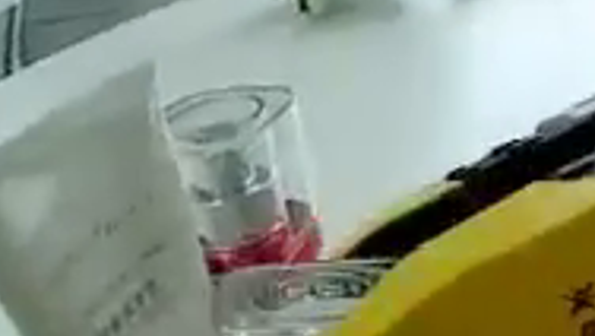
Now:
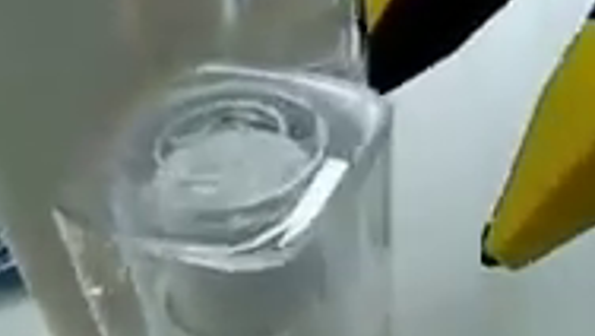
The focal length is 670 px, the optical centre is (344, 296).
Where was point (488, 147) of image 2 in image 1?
out of view
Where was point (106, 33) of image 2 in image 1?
out of view
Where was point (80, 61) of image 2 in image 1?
out of view
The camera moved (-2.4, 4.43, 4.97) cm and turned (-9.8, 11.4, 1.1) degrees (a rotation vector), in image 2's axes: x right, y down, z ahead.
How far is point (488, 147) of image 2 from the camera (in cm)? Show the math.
Match in image 1: out of view, so can't triangulate
Depth by eye ≈ 26.6 cm
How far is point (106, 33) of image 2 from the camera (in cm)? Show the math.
Match in image 1: out of view, so can't triangulate
Depth by eye ≈ 10.4 cm
